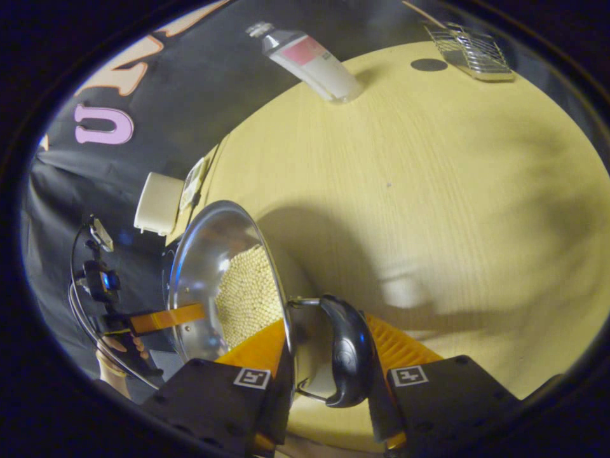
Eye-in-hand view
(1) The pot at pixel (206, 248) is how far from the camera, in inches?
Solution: Approx. 10.7 in
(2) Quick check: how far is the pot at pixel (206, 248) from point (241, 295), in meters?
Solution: Approx. 0.094 m
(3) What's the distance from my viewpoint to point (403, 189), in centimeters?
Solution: Approx. 15.7 cm
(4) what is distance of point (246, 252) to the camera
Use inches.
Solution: Approx. 10.1 in
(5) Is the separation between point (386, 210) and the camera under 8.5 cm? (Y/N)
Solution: N
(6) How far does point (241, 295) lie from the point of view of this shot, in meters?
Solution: Approx. 0.246 m
